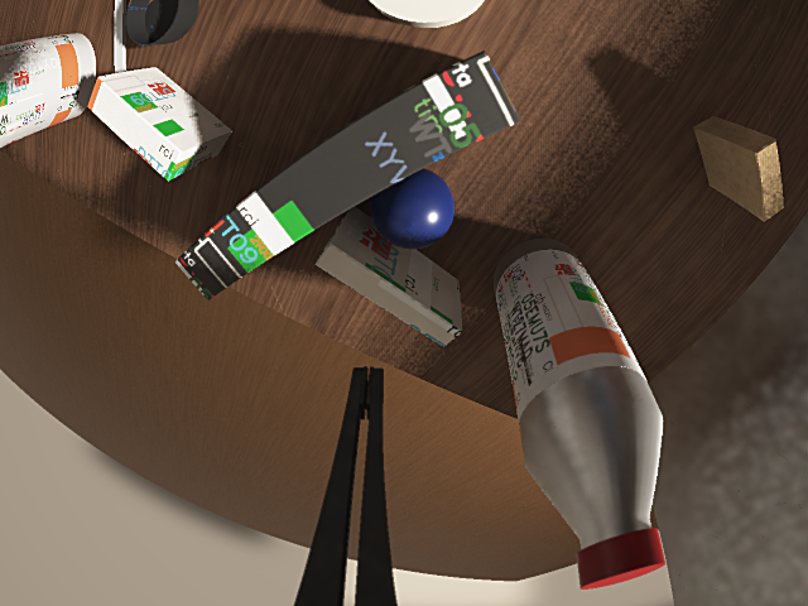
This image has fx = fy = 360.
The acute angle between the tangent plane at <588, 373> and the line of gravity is 1°.
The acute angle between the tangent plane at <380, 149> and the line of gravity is 90°.
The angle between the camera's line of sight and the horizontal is 54°.
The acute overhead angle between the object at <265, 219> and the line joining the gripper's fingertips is 33°.
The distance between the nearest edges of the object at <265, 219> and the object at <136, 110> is 34mm.
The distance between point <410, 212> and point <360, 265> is 34mm.
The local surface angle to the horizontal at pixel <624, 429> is 65°.
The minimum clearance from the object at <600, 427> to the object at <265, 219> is 82mm.
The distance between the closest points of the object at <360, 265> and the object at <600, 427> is 22mm.
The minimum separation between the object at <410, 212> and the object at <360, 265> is 6mm.
